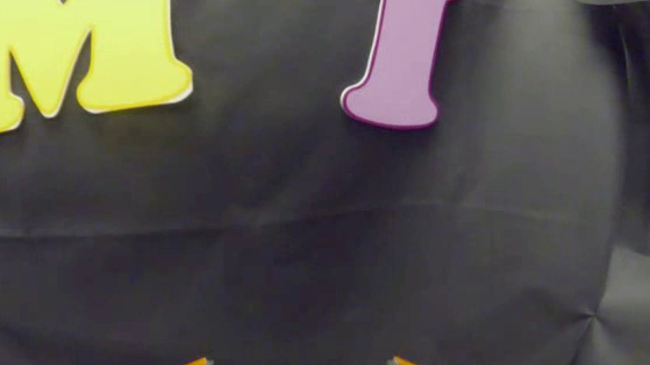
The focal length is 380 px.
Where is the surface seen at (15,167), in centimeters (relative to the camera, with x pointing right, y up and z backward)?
(-43.2, 4.1, -39.3)

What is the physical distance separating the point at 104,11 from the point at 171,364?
2.066 ft

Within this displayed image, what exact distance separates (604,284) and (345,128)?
1.555ft

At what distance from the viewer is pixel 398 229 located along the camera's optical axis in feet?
1.733

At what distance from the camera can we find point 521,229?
0.490 metres

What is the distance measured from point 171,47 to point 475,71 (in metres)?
0.401

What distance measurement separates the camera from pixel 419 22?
0.450m

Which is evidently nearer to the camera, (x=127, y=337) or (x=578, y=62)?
(x=578, y=62)

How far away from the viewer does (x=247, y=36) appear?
1.363ft

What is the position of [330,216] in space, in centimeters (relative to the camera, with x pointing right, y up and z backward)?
(0.8, -5.3, -50.5)

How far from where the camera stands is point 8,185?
396 mm

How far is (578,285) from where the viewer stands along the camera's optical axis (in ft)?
1.474

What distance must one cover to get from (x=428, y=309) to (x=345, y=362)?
7.09 inches

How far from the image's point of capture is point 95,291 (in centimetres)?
46.6

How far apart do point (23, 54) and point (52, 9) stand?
3.08 inches

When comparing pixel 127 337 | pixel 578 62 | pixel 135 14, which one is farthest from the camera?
pixel 127 337

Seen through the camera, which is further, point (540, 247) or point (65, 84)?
point (540, 247)

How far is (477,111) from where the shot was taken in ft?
1.627

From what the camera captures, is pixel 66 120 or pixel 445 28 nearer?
pixel 66 120

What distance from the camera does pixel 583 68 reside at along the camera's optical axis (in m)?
0.426

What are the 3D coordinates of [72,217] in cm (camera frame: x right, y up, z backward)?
(-34.7, -4.5, -43.0)

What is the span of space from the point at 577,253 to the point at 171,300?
0.609m

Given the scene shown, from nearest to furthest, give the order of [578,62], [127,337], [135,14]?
[135,14] → [578,62] → [127,337]
